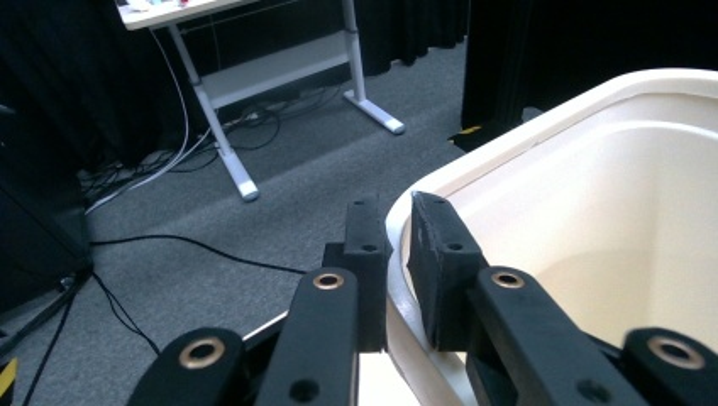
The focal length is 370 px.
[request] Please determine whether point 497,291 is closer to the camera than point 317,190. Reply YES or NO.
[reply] YES.
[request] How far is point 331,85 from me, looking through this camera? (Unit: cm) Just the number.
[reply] 214
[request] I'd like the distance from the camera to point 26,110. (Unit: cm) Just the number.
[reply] 139
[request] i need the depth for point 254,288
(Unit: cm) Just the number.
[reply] 121
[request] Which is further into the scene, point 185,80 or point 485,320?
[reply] point 185,80
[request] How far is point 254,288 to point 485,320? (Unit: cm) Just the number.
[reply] 123
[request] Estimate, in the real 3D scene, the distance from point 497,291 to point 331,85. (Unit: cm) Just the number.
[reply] 220
